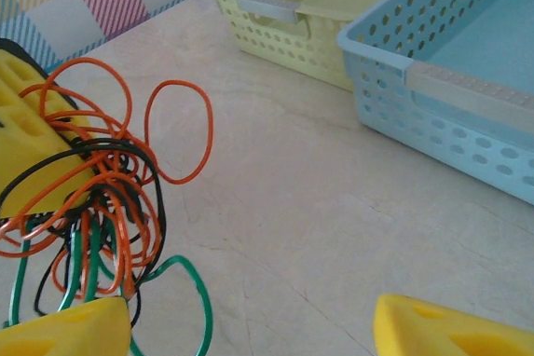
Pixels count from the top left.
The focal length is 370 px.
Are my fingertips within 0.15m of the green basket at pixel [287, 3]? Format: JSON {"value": false}
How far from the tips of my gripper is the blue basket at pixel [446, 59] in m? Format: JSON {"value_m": 0.328}
